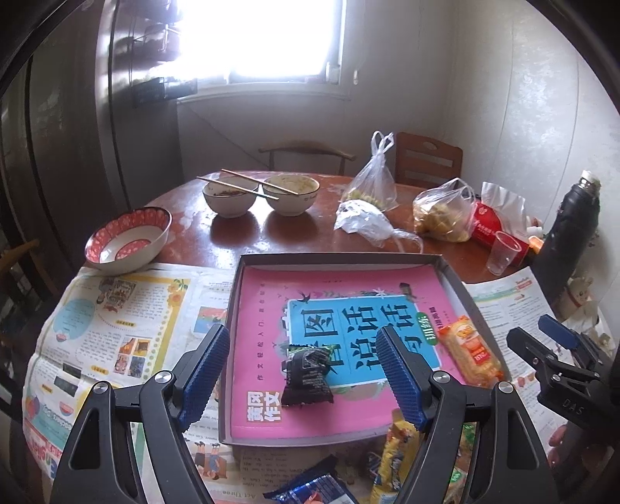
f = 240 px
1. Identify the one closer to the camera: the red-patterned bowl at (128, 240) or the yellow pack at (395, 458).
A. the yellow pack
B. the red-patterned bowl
A
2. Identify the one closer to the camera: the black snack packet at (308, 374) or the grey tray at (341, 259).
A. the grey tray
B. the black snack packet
B
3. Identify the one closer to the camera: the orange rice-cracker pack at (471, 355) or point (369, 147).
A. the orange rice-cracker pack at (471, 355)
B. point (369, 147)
A
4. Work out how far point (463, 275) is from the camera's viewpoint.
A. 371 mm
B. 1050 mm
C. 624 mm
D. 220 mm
A
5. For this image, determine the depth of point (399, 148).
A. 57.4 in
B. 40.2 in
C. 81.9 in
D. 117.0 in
B
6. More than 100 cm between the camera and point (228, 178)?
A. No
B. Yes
A
